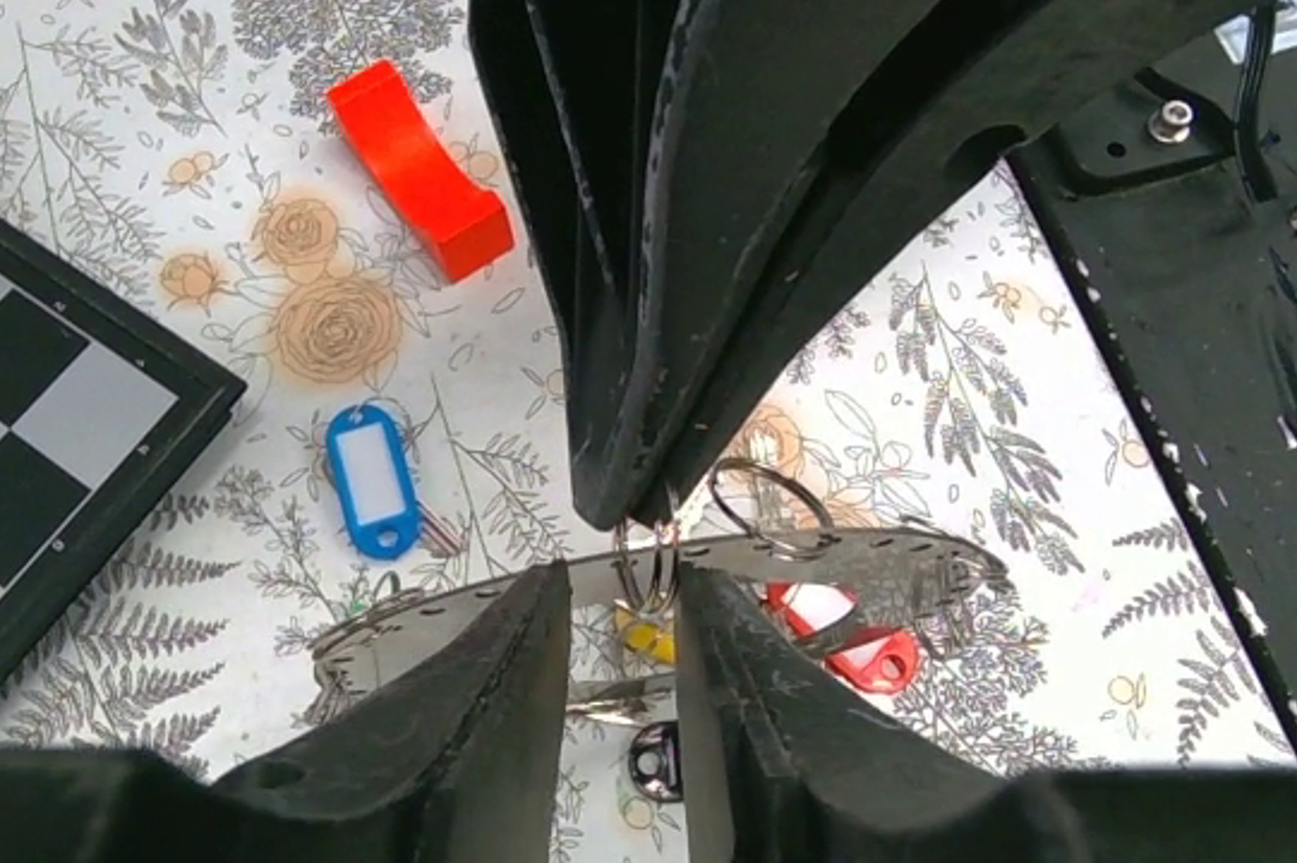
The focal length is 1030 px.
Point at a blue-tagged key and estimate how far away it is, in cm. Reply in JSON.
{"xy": [365, 439], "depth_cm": 31.4}
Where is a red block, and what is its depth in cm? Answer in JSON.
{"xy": [449, 209], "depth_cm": 33.6}
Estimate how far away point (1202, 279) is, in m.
0.33
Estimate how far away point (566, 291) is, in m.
0.15
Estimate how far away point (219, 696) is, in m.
0.29
